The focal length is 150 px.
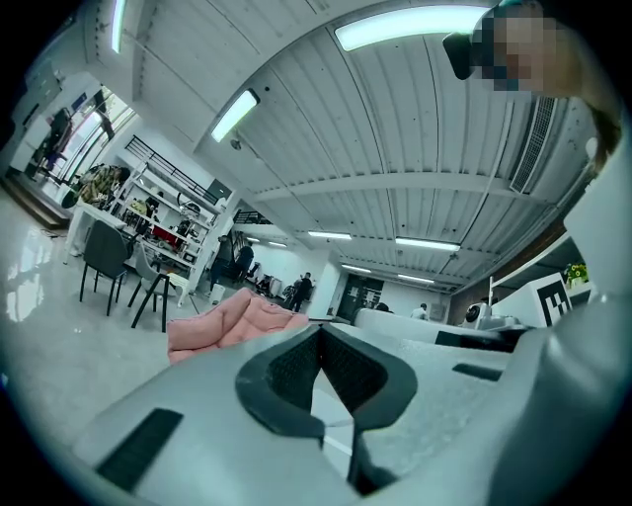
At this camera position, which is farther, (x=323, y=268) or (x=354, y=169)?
(x=323, y=268)

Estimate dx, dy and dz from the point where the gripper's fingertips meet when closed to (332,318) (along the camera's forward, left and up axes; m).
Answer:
(4.948, -0.509, -2.439)

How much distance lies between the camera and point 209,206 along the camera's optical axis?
2.629m

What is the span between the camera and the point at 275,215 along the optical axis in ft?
14.891

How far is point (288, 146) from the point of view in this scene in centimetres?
203.5

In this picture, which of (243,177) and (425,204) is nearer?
(425,204)

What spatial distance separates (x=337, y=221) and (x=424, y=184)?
2.311 meters

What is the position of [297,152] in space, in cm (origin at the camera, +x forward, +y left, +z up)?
(210.3, 31.9, 153.7)

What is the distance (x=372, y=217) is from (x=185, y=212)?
147.91 inches

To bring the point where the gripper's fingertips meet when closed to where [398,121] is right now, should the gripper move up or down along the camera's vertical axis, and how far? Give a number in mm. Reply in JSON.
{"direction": "up", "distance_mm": 1426}

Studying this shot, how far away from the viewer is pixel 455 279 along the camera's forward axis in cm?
380.9

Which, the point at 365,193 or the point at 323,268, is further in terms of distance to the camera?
the point at 323,268

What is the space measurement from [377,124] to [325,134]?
68.6cm

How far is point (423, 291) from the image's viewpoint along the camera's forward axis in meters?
4.636

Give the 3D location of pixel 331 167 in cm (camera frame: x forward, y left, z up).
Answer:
(218.8, -21.3, 130.9)

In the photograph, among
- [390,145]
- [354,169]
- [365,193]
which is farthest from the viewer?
[365,193]

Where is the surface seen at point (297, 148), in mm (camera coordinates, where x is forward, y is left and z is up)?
(2027, 311, 1556)

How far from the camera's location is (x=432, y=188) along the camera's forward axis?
1588 mm

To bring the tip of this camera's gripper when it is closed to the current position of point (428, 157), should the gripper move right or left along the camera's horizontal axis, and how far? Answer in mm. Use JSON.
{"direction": "right", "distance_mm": 1335}

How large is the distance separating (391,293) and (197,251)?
593.1 cm

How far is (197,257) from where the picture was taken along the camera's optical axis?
274.2cm

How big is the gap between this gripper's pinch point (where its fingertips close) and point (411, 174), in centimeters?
228.2

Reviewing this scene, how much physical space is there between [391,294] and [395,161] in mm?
4549

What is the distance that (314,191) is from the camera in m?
2.645

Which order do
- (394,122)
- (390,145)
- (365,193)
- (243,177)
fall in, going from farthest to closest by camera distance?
(243,177), (365,193), (390,145), (394,122)

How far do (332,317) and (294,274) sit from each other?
2.079m

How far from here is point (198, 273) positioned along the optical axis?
279.5 cm
